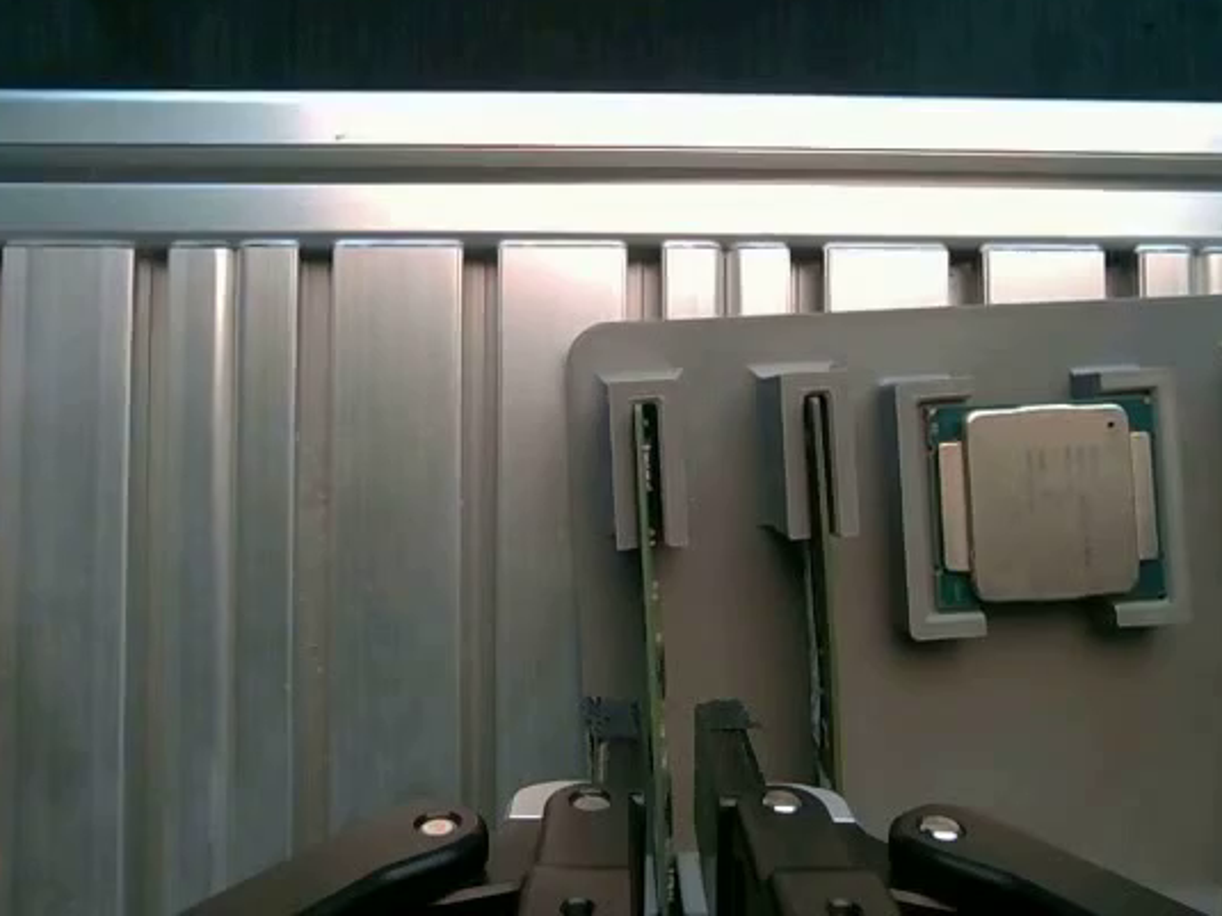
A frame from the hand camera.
- open gripper how much for the square metal-lidded processor at <1051, 487>, in mm?
- roughly 38 millimeters
- I want to know how far the square metal-lidded processor at <1051, 487> is from the camera. Use mm.
- roughly 199 millimeters
